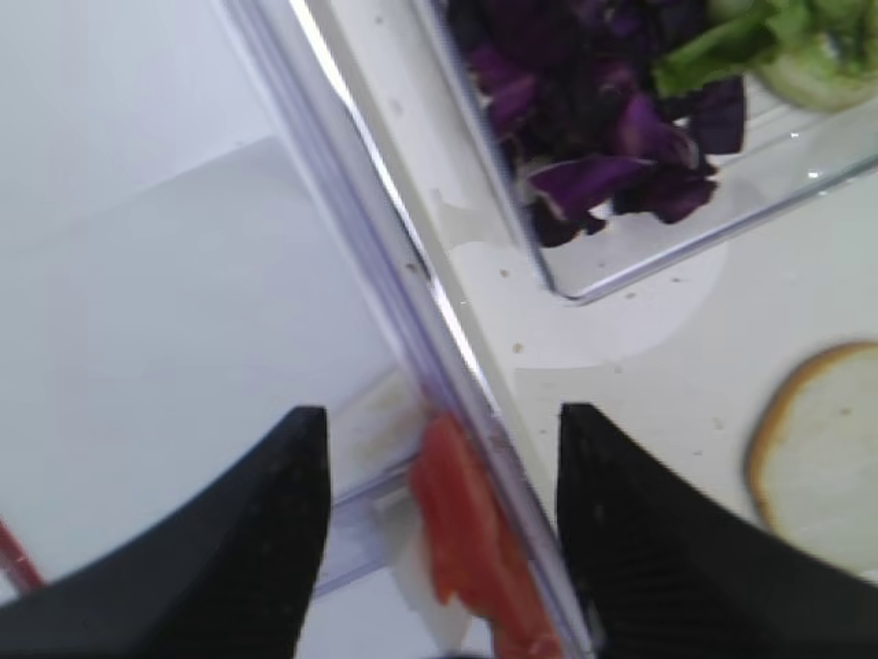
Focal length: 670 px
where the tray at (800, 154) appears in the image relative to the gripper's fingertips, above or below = above
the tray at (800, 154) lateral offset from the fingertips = right by 129mm
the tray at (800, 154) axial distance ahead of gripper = 140mm
